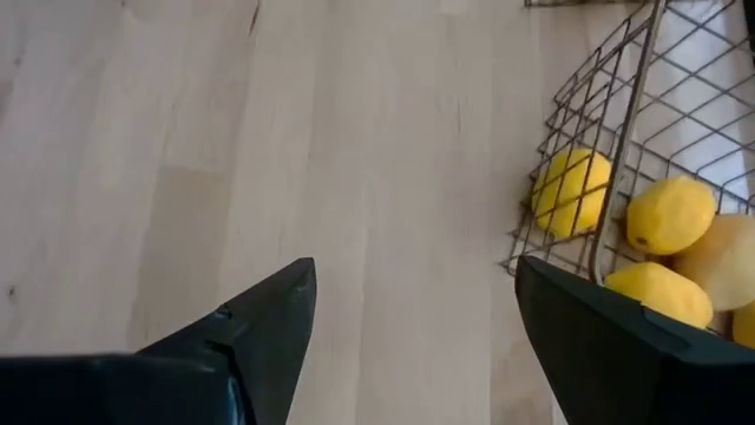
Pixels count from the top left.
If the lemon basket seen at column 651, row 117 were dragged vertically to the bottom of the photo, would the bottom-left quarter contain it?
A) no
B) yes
A)

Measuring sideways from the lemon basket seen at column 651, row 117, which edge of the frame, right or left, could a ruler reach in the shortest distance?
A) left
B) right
B)

